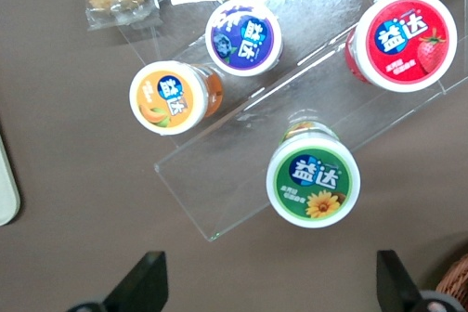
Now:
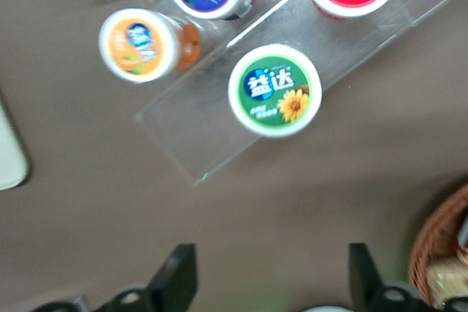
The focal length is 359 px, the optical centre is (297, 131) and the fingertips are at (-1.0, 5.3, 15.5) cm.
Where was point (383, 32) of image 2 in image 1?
[416, 98]
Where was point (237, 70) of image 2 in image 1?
[288, 147]
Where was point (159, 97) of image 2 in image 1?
[180, 149]
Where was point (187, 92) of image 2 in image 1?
[209, 145]
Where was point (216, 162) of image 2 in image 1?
[232, 219]
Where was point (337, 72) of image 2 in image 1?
[366, 135]
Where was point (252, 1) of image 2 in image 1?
[280, 56]
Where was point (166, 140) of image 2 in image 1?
[183, 194]
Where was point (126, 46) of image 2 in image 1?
[156, 98]
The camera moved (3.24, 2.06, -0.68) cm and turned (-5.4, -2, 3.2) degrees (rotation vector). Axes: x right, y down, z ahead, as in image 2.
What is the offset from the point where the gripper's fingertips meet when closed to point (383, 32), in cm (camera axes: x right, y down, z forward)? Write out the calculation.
In image 1: (416, 98)
Lens distortion: small
Without the rotation = (416, 98) rotated by (5.4, 2, -3.2) degrees = (429, 56)
Shift in x = 429 − 383 = 46 px
Pixels from centre = 429 − 297 = 132 px
Depth = (focal length × move right − pixels from centre × move ahead) / shift = (359 × 3.24 − 132 × (-0.68)) / 46 = (1163.16 − (-89.76)) / 46 = 1252.92 / 46 = 27.2 cm
Right of the camera = (x − centre x) × depth / focal length = (383 − 297) × 27.2 / 359 = 6.5 cm
Down from the camera = (y − centre y) × depth / focal length = (32 − 131) × 27.2 / 359 = -7.5 cm
Offset = (right, down, depth) − fingertips = (6.5, -7.5, 27.2) − (-1.0, 5.3, 15.5) = (7.5, -12.8, 11.7) cm
Between the fingers? no
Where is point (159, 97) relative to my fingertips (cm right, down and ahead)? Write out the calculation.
In image 1: (180, 149)
Lens distortion: small
Without the rotation = (180, 149) rotated by (5.4, 2, -3.2) degrees = (194, 121)
Shift in x = 194 − 159 = 35 px
Pixels from centre = 194 − 297 = -103 px
Depth = (focal length × move right − pixels from centre × move ahead) / shift = (359 × 3.24 − (-103) × (-0.68)) / 35 = (1163.16 − 70.04) / 35 = 1093.12 / 35 = 31.2 cm
Right of the camera = (x − centre x) × depth / focal length = (159 − 297) × 31.2 / 359 = -12.0 cm
Down from the camera = (y − centre y) × depth / focal length = (97 − 131) × 31.2 / 359 = -3.0 cm
Offset = (right, down, depth) − fingertips = (-12.0, -3.0, 31.2) − (-1.0, 5.3, 15.5) = (-11.0, -8.3, 15.7) cm
Between the fingers? no
